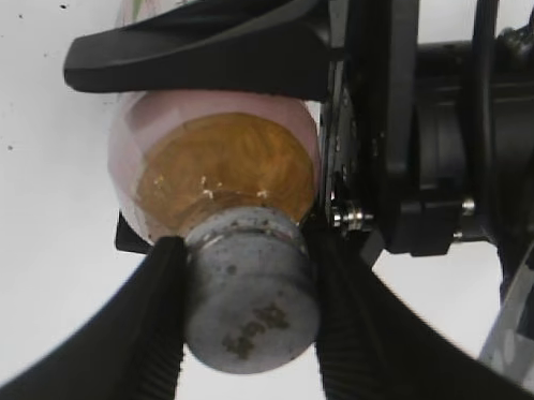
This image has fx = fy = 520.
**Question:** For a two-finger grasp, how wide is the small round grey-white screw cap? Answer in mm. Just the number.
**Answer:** 25

